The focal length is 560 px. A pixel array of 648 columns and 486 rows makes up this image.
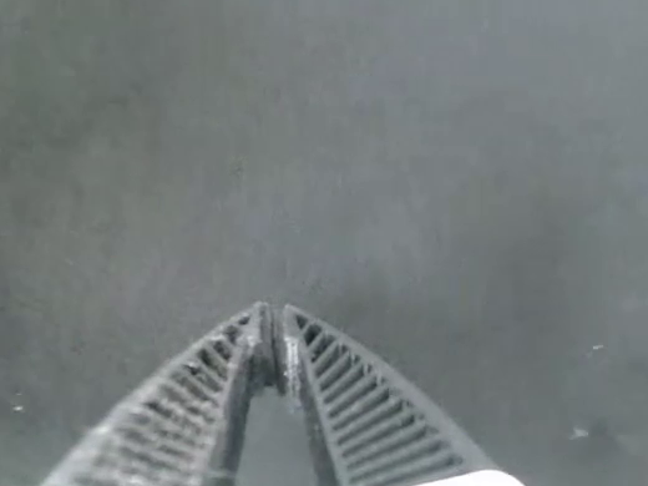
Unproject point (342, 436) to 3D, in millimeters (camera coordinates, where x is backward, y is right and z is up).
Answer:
(-93, 3, -32)

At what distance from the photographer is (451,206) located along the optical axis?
0.202 meters

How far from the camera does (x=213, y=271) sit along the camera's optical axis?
0.179 m

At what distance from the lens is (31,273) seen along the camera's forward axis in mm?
170

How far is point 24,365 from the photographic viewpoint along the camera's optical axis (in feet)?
0.528

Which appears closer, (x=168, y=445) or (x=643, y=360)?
(x=168, y=445)

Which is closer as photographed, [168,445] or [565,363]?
[168,445]

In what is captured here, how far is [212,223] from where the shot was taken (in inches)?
7.24

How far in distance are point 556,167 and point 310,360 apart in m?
0.147

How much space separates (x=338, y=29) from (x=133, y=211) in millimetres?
104

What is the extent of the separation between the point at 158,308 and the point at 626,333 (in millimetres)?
160

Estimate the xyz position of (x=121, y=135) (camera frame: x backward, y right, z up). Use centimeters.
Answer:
(-18.9, -6.7, 3.5)

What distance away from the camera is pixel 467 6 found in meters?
0.233

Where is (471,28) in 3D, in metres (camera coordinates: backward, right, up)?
(-0.230, 0.060, 0.087)

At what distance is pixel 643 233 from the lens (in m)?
0.212

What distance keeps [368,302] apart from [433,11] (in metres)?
0.125

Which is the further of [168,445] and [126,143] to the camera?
[126,143]

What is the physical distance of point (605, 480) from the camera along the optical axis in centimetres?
17.8

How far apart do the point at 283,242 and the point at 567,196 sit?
0.110 meters

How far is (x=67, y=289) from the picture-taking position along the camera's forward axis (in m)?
0.170

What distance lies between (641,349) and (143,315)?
16.9 centimetres
